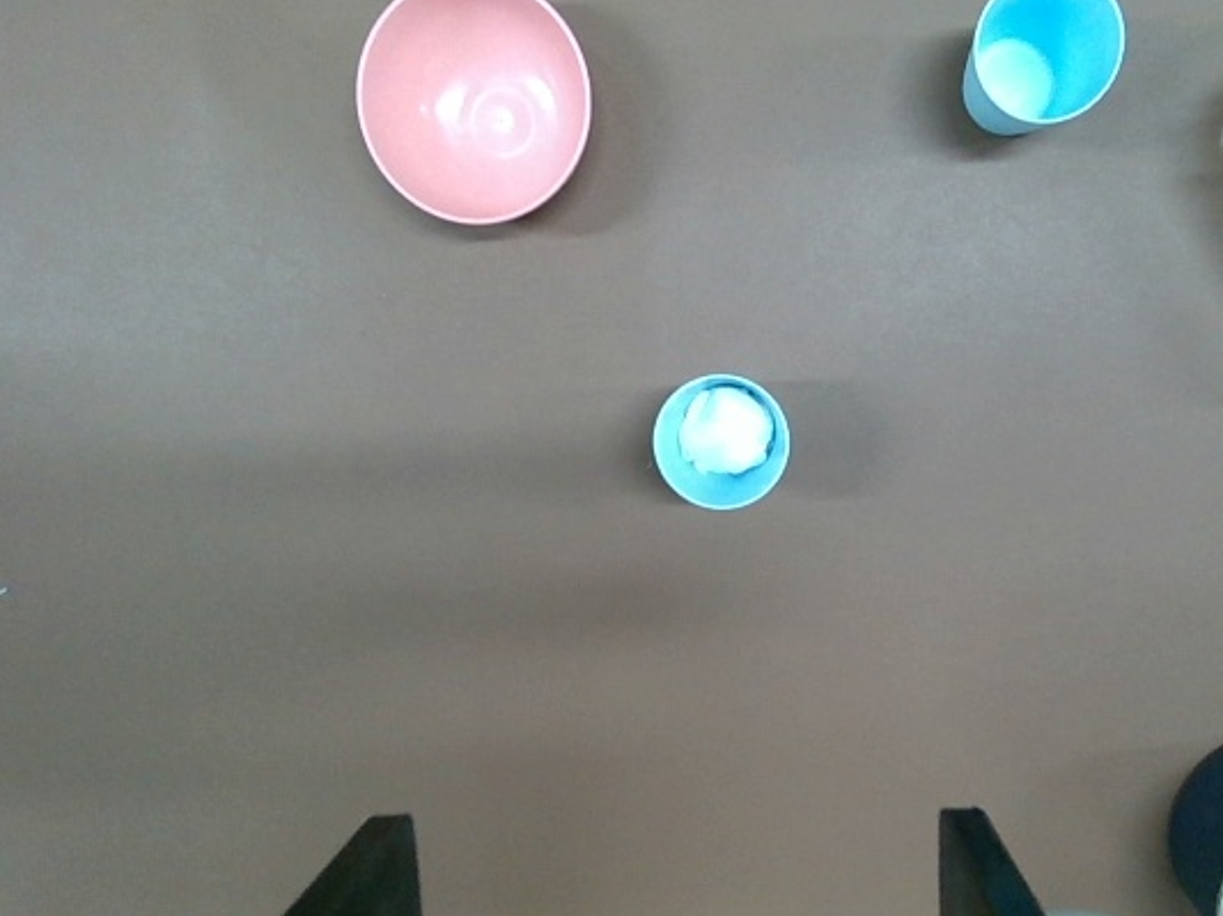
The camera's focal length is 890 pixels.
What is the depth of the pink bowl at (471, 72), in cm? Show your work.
True size ≈ 13.3 cm
Edge pixels: (386, 10), (561, 185)
Size in the image = sqrt((561 - 386)^2 + (185 - 10)^2) = 247 px
Depth = focal length * true size / size in the image = 890 * 13.3 / 247 = 47.9 cm
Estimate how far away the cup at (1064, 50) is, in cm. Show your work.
True size ≈ 8.7 cm
Edge pixels: (971, 50), (1123, 50)
Size in the image = 1123 - 971 = 152 px
Depth = focal length * true size / size in the image = 890 * 8.7 / 152 = 50.9 cm
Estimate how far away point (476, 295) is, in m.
0.569
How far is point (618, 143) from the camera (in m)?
0.546
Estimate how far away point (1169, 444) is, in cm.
56.4
